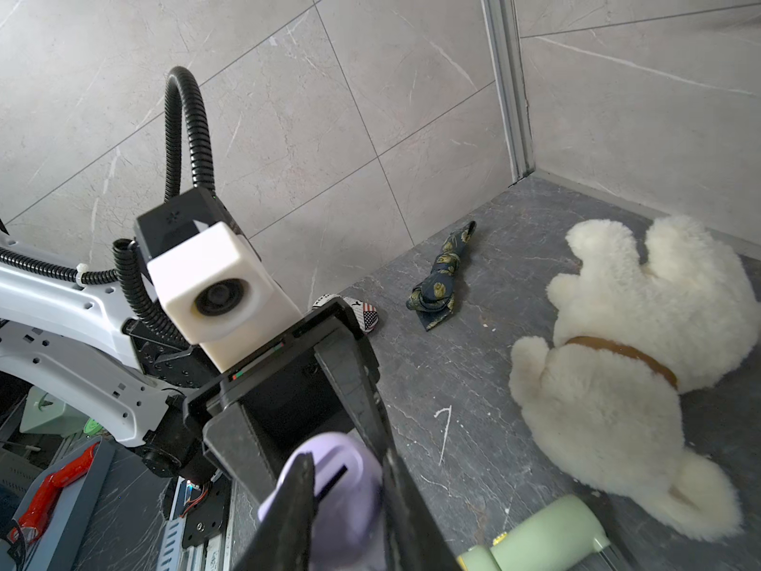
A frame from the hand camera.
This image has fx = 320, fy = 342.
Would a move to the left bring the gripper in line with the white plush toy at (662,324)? nope
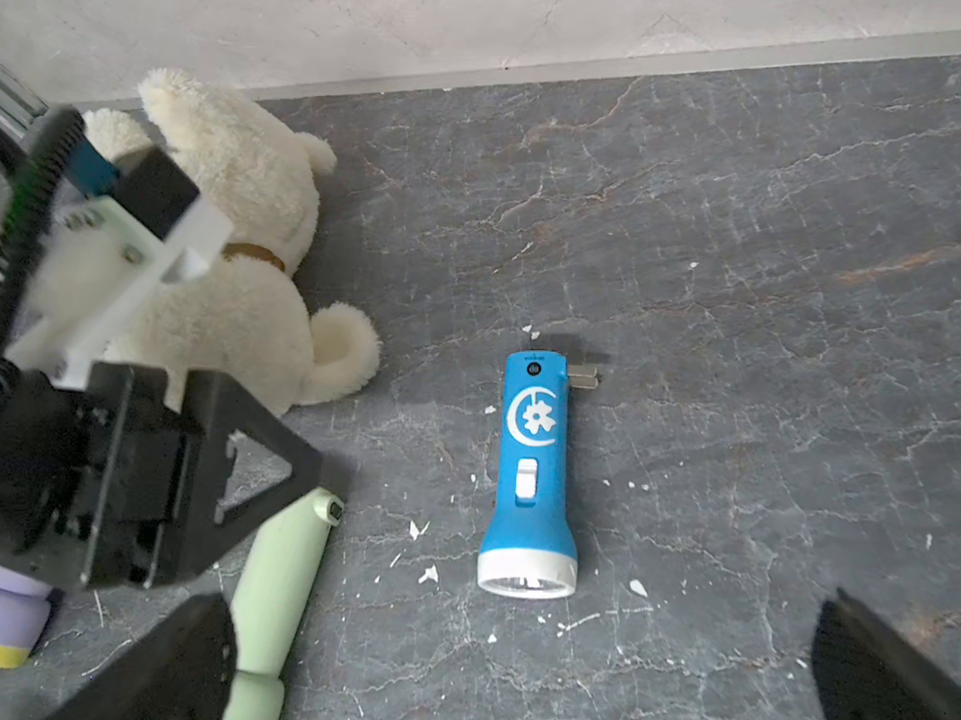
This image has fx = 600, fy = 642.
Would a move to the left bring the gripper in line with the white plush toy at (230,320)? yep
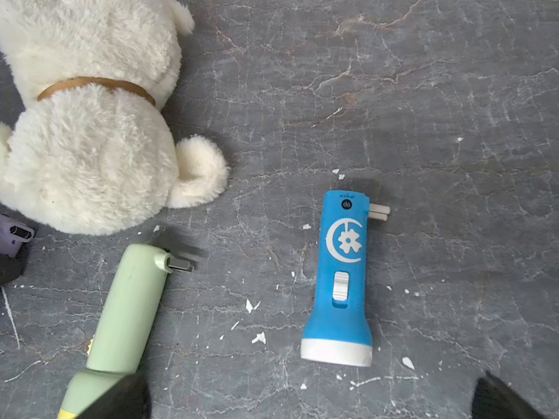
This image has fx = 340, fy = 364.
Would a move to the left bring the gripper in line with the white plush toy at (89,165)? yep
